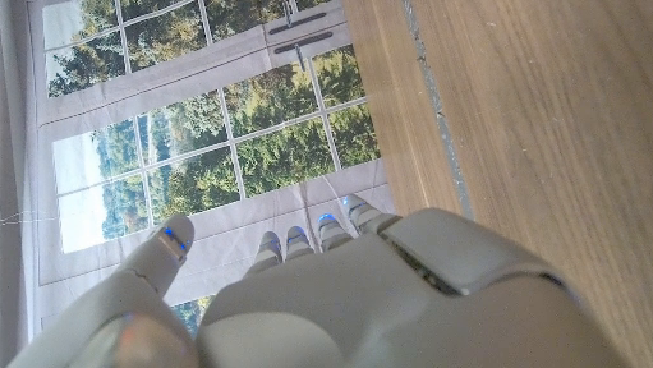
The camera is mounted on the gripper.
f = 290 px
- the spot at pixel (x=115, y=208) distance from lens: 21.3 inches
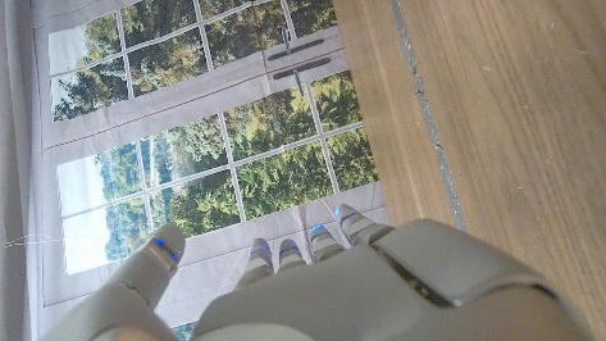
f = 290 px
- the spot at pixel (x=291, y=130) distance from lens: 24.2 inches
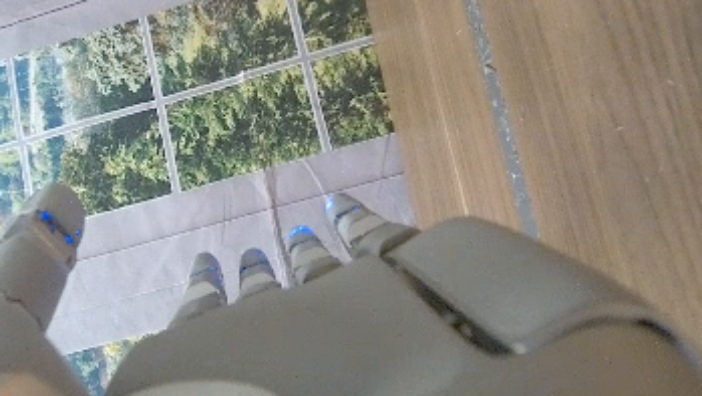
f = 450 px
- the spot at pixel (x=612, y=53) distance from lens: 8.6 inches
